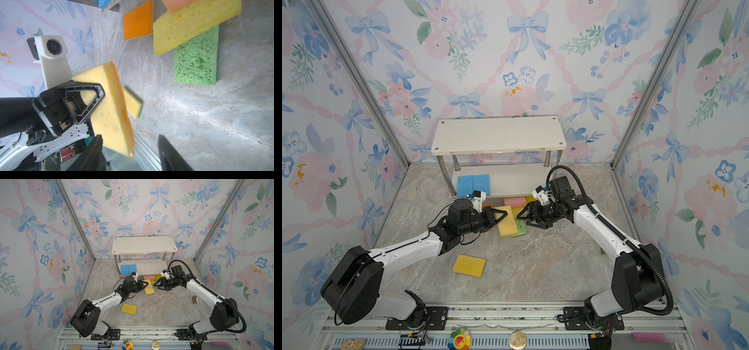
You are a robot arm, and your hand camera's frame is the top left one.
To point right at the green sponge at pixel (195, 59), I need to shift twelve centimetres to the right and five centimetres up.
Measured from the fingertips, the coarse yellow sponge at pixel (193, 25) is seventeen centimetres away.
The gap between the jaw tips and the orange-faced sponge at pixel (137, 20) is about twenty-eight centimetres.
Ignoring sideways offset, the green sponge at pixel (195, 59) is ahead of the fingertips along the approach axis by eleven centimetres.
